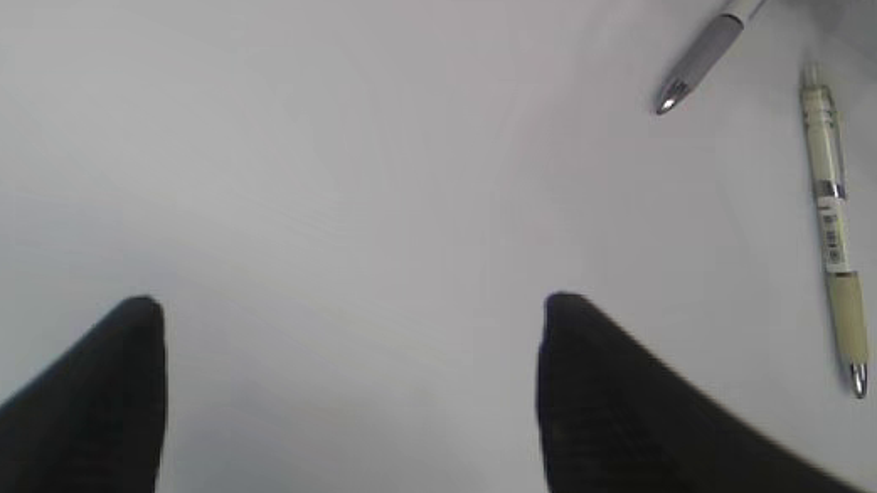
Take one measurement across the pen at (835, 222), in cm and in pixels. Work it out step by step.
True size ~ 14.2 cm
Edge pixels: (814, 65), (859, 397)
Size in pixels = sqrt((859 - 814)**2 + (397 - 65)**2) = 335 px
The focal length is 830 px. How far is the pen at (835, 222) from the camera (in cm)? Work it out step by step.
Depth = focal length * true size / size in pixels = 830 * 14.2 / 335 = 35.2 cm
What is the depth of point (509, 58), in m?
0.34
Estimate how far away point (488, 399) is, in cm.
32.1
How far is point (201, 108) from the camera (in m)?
0.31
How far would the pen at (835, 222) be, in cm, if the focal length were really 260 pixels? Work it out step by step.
Depth = focal length * true size / size in pixels = 260 * 14.2 / 335 = 11.0 cm
